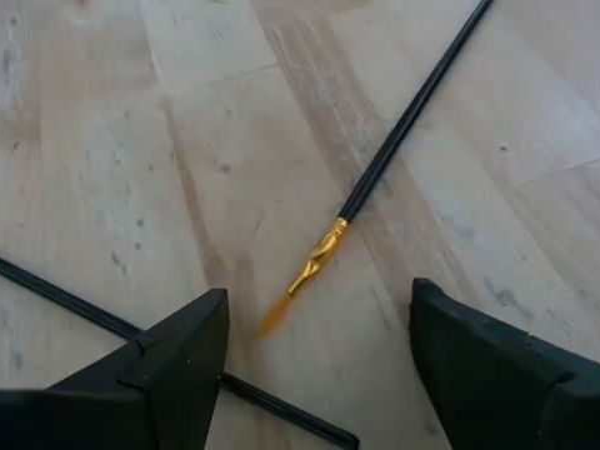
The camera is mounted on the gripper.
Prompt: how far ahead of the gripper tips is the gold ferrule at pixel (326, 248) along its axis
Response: About 1.2 centimeters

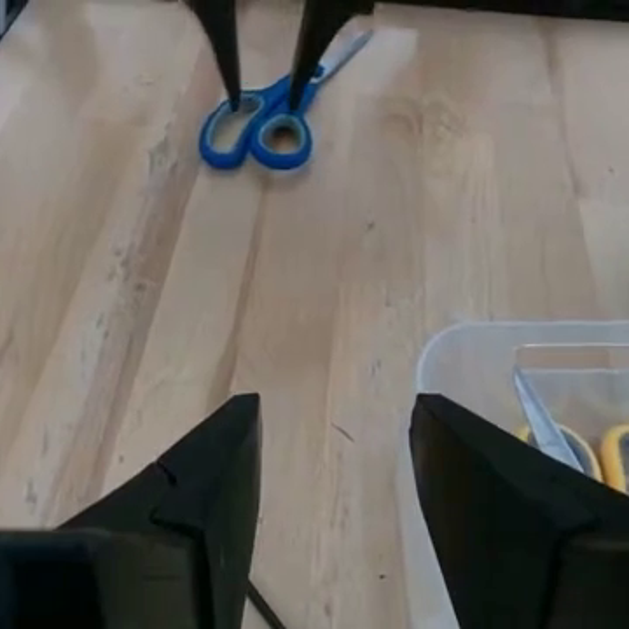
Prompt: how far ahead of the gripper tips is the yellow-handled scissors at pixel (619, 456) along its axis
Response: About 10.7 centimeters

